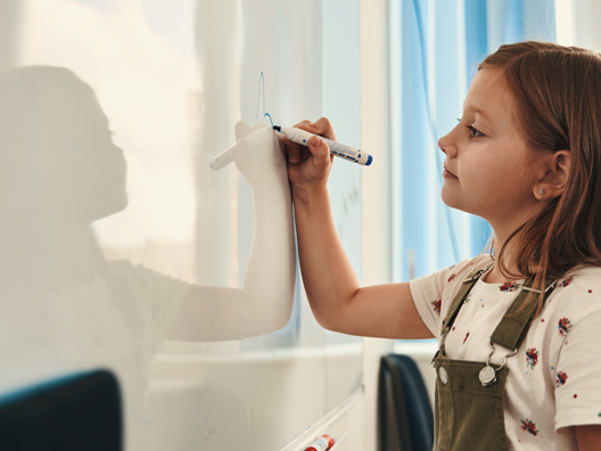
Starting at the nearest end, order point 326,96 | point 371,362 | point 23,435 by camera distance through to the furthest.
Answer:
point 23,435, point 326,96, point 371,362

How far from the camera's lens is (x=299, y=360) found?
2.09 feet

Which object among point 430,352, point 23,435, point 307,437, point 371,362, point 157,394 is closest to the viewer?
point 23,435

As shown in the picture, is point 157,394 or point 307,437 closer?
point 157,394

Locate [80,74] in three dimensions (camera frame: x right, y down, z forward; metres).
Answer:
(-0.12, -0.08, 0.28)

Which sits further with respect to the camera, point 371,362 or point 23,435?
point 371,362

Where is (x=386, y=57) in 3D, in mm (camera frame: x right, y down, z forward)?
(239, -466, 1443)

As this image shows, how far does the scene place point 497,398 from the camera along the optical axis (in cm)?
55

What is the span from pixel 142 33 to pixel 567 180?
0.51 meters

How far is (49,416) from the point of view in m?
0.26

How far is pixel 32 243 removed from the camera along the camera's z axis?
247 millimetres

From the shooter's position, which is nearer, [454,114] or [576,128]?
[576,128]

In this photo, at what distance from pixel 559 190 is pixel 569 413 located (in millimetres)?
271

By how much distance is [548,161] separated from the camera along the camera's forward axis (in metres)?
0.63

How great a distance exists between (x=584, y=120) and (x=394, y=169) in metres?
0.89

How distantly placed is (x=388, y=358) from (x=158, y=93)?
111cm

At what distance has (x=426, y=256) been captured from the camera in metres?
1.50

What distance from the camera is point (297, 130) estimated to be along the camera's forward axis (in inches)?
23.4

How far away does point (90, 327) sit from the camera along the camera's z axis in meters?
0.28

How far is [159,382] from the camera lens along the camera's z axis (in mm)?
339

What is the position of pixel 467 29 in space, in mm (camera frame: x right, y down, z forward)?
(482, -567, 1497)

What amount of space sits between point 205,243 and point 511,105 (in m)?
0.45

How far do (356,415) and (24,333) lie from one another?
83 cm
